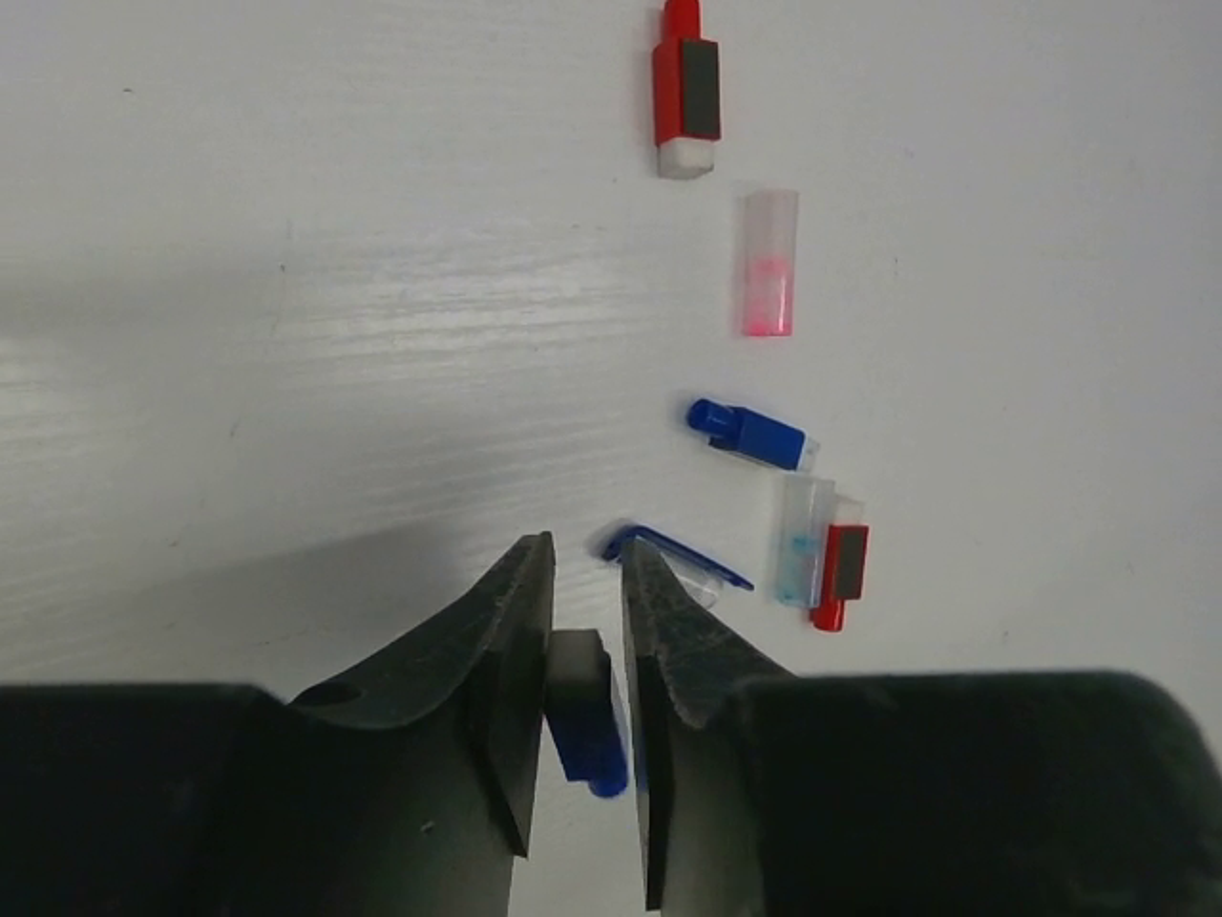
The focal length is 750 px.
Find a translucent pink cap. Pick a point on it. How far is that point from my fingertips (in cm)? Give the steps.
Where the fingertips would meet: pixel (586, 550), depth: about 14.9 cm
Translucent pink cap: pixel (770, 234), depth: about 20.0 cm
Ahead = object depth - fingertip depth = 20.0 - 14.9 = 5.1 cm
Right of the fingertips: about 4.7 cm
Down from the fingertips: about -7.9 cm
Distance = sqrt(ahead^2 + right^2 + down^2) = sqrt(5.1^2 + 4.7^2 + (-7.9)^2) = 10.5 cm
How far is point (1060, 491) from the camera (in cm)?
29.7
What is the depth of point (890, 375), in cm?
24.0
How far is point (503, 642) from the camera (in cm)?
9.1
